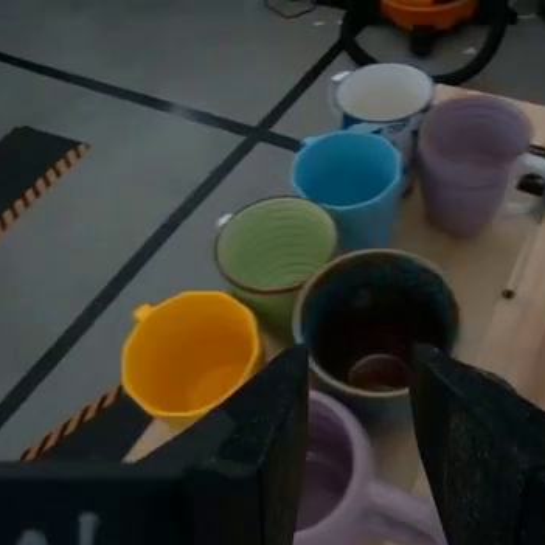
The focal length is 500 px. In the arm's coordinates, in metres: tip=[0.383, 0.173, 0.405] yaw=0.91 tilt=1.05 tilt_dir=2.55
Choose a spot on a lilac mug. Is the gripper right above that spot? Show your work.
Lilac mug: pixel (471, 157)
Spot straight below the gripper: below the image
Offset right in the image ≈ 0.092 m
Offset up in the image ≈ 0.288 m
Image right, in the arm's axes = (cos(yaw), sin(yaw)) = (cos(0.91), sin(0.91)) = (0.614, 0.790)
Image up, in the arm's axes = (-sin(yaw), cos(yaw)) = (-0.790, 0.614)
Move = offset right * image right + offset up * image up = 0.092 * (0.614, 0.790) + 0.288 * (-0.790, 0.614) = (-0.171, 0.250) m
Goal = tip + move = (0.383, 0.173) + (-0.171, 0.250) = (0.212, 0.423) m
Length of the move = sqrt((-0.171)^2 + 0.250^2) = 0.303 m
Lined up (within 0.02 m)? 0.303 >= 0.02, so no
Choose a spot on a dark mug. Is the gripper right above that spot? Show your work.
Dark mug: pixel (374, 308)
Spot straight below the gripper: below the image
Offset right in the image ≈ 0.002 m
Offset up in the image ≈ 0.159 m
Image right, in the arm's axes = (cos(yaw), sin(yaw)) = (cos(0.91), sin(0.91)) = (0.614, 0.790)
Image up, in the arm's axes = (-sin(yaw), cos(yaw)) = (-0.790, 0.614)
Move = offset right * image right + offset up * image up = 0.002 * (0.614, 0.790) + 0.159 * (-0.790, 0.614) = (-0.124, 0.099) m
Goal = tip + move = (0.383, 0.173) + (-0.124, 0.099) = (0.259, 0.272) m
Length of the move = sqrt((-0.124)^2 + 0.099^2) = 0.159 m
Lined up (within 0.02 m)? 0.159 >= 0.02, so no
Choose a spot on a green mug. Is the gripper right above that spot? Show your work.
Green mug: pixel (275, 239)
Spot straight below the gripper: below the image
Offset right in the image ≈ -0.067 m
Offset up in the image ≈ 0.214 m
Image right, in the arm's axes = (cos(yaw), sin(yaw)) = (cos(0.91), sin(0.91)) = (0.614, 0.790)
Image up, in the arm's axes = (-sin(yaw), cos(yaw)) = (-0.790, 0.614)
Move = offset right * image right + offset up * image up = -0.067 * (0.614, 0.790) + 0.214 * (-0.790, 0.614) = (-0.210, 0.078) m
Goal = tip + move = (0.383, 0.173) + (-0.210, 0.078) = (0.173, 0.251) m
Length of the move = sqrt((-0.210)^2 + 0.078^2) = 0.224 m
Lined up (within 0.02 m)? 0.224 >= 0.02, so no
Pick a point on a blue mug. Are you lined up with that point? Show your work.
Blue mug: pixel (347, 162)
Spot straight below the gripper: below the image
Offset right in the image ≈ -0.010 m
Offset up in the image ≈ 0.291 m
Image right, in the arm's axes = (cos(yaw), sin(yaw)) = (cos(0.91), sin(0.91)) = (0.614, 0.790)
Image up, in the arm's axes = (-sin(yaw), cos(yaw)) = (-0.790, 0.614)
Move = offset right * image right + offset up * image up = -0.010 * (0.614, 0.790) + 0.291 * (-0.790, 0.614) = (-0.236, 0.171) m
Goal = tip + move = (0.383, 0.173) + (-0.236, 0.171) = (0.147, 0.344) m
Length of the move = sqrt((-0.236)^2 + 0.171^2) = 0.291 m
Lined up (within 0.02 m)? 0.291 >= 0.02, so no
